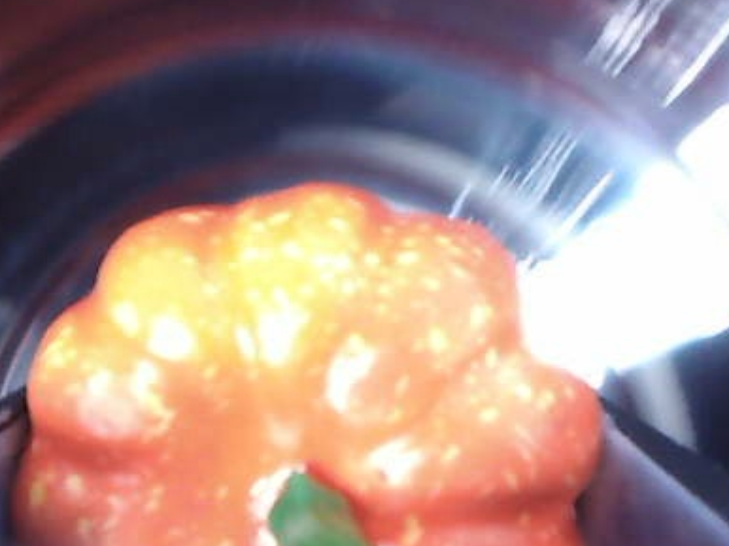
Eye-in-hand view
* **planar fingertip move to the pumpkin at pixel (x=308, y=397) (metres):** right by 0.001, up by 0.018
